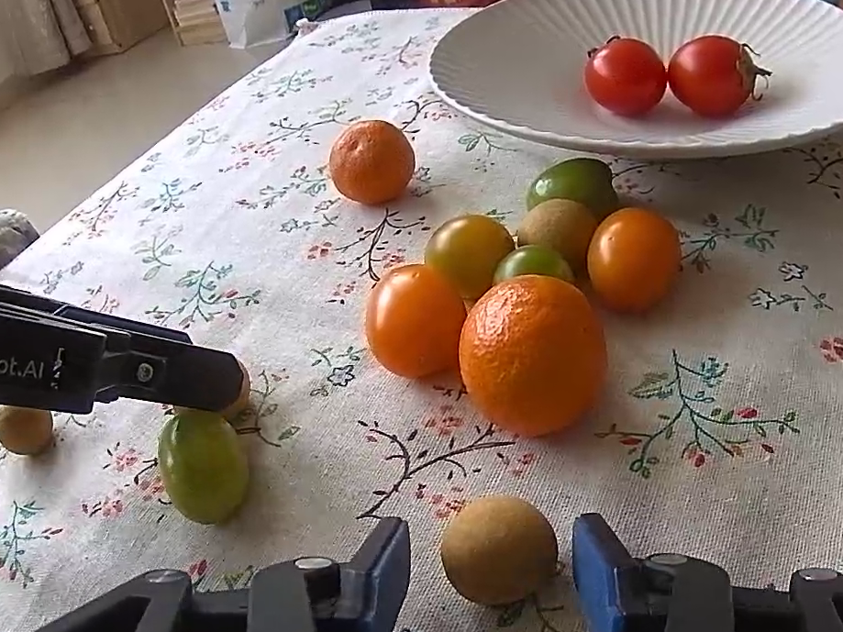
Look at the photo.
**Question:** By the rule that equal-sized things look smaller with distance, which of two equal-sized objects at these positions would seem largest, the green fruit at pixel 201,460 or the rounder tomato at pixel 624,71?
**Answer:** The green fruit.

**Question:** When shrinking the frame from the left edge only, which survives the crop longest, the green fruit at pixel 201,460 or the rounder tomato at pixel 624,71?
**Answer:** The rounder tomato.

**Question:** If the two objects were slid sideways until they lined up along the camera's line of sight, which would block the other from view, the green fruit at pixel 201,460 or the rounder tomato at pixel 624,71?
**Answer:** The green fruit.

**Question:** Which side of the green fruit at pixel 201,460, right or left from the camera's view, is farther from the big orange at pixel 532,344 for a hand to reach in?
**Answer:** Left.

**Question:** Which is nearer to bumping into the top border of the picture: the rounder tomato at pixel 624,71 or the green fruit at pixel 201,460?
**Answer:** The rounder tomato.

